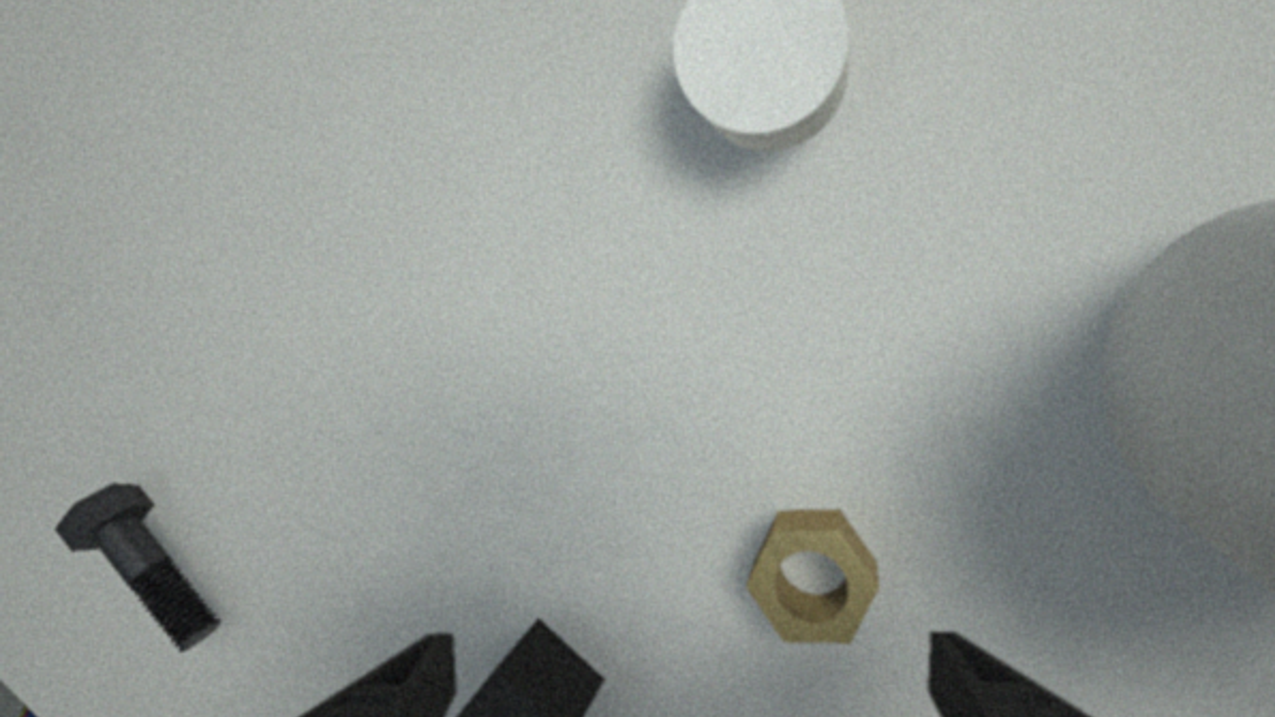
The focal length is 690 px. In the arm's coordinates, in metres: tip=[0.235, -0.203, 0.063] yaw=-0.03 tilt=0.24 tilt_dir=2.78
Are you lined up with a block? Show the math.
Block: at (525, 711)
Where the gripper would land: (741, 531)
Error right in the picture ≈ -0.047 m
Error up in the picture ≈ -0.037 m
Picture right, in the arm's axes = (cos(yaw), sin(yaw)) = (cos(-0.03), sin(-0.03)) = (1.000, -0.030)
Picture up, in the arm's axes = (-sin(yaw), cos(yaw)) = (0.030, 1.000)
Move = error right × picture right + error up × picture up = -0.047 × (1.000, -0.030) + (-0.037) × (0.030, 1.000) = (-0.048, -0.036) m
Goal = tip + move = (0.235, -0.203) + (-0.048, -0.036) = (0.187, -0.239) m
Length of the move = √((-0.048)² + (-0.036)²) = 0.060 m
Lined up (within 0.02 m)? 0.060 ≥ 0.02, so no
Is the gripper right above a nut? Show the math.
Nut: at (799, 604)
Where the gripper would land: (741, 531)
Error right in the picture ≈ 0.015 m
Error up in the picture ≈ -0.014 m
Picture right, in the arm's axes = (cos(yaw), sin(yaw)) = (cos(-0.03), sin(-0.03)) = (1.000, -0.030)
Picture up, in the arm's axes = (-sin(yaw), cos(yaw)) = (0.030, 1.000)
Move = error right × picture right + error up × picture up = 0.015 × (1.000, -0.030) + (-0.014) × (0.030, 1.000) = (0.015, -0.014) m
Goal = tip + move = (0.235, -0.203) + (0.015, -0.014) = (0.250, -0.217) m
Length of the move = √(0.015² + (-0.014)²) = 0.021 m
Lined up (within 0.02 m)? 0.021 ≥ 0.02, so no
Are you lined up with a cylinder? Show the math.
Cylinder: at (764, 52)
Where the gripper would land: (741, 531)
Error right in the picture ≈ 0.009 m
Error up in the picture ≈ 0.108 m
Picture right, in the arm's axes = (cos(yaw), sin(yaw)) = (cos(-0.03), sin(-0.03)) = (1.000, -0.030)
Picture up, in the arm's axes = (-sin(yaw), cos(yaw)) = (0.030, 1.000)
Move = error right × picture right + error up × picture up = 0.009 × (1.000, -0.030) + 0.108 × (0.030, 1.000) = (0.012, 0.108) m
Goal = tip + move = (0.235, -0.203) + (0.012, 0.108) = (0.247, -0.095) m
Length of the move = √(0.012² + 0.108²) = 0.109 m
Lined up (within 0.02 m)? 0.109 ≥ 0.02, so no
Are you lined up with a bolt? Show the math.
Bolt: at (137, 559)
Where the gripper would land: (741, 531)
Error right in the picture ≈ -0.173 m
Error up in the picture ≈ -0.018 m
Picture right, in the arm's axes = (cos(yaw), sin(yaw)) = (cos(-0.03), sin(-0.03)) = (1.000, -0.030)
Picture up, in the arm's axes = (-sin(yaw), cos(yaw)) = (0.030, 1.000)
Move = error right × picture right + error up × picture up = -0.173 × (1.000, -0.030) + (-0.018) × (0.030, 1.000) = (-0.174, -0.013) m
Goal = tip + move = (0.235, -0.203) + (-0.174, -0.013) = (0.061, -0.216) m
Length of the move = √((-0.174)² + (-0.013)²) = 0.174 m
Lined up (within 0.02 m)? 0.174 ≥ 0.02, so no
